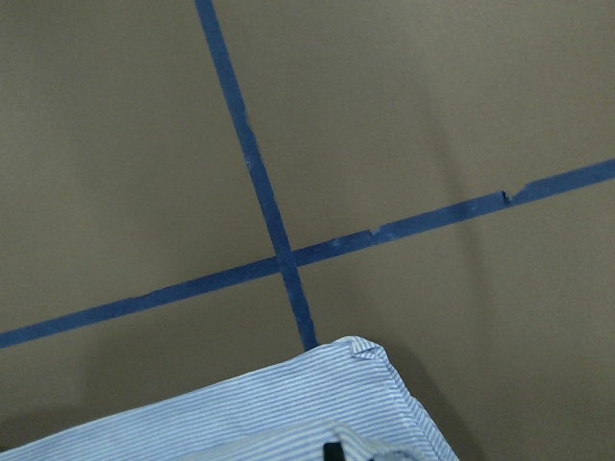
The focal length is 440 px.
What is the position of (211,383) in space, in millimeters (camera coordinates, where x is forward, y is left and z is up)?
(265, 58, -92)

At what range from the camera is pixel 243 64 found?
0.835 feet

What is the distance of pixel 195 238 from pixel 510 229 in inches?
7.00

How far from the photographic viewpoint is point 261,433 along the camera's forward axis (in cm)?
22.8

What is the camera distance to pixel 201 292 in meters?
0.268

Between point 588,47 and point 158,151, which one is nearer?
point 588,47

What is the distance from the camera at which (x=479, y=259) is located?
239 mm

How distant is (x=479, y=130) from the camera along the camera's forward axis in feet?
0.776

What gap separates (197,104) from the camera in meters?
0.261

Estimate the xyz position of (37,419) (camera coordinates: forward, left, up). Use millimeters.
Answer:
(292, 179, -126)

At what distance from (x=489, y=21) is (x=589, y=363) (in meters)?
0.187

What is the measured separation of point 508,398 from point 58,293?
277mm

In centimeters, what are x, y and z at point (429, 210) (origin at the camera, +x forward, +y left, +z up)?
(24.3, -6.6, 1.0)

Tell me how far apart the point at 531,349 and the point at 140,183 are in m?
0.241

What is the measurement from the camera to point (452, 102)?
238 mm

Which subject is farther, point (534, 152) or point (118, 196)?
point (118, 196)

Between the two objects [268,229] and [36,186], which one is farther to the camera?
[36,186]

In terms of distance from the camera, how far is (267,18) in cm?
25.1

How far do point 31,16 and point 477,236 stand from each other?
11.73 inches

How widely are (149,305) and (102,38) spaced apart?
0.165 meters

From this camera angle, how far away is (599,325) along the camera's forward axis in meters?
0.230
